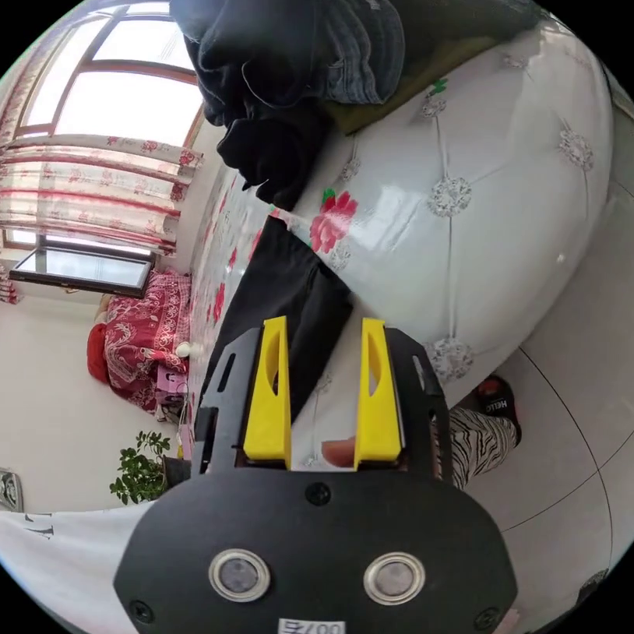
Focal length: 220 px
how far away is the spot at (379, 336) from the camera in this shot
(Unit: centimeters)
10.1 cm.
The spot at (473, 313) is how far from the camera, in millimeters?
126 mm.
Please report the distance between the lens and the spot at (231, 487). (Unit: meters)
0.043 m.
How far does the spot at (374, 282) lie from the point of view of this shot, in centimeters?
20.0 cm.
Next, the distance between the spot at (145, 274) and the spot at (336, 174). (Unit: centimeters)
217.8 cm.
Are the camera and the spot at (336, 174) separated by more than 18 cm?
Yes.
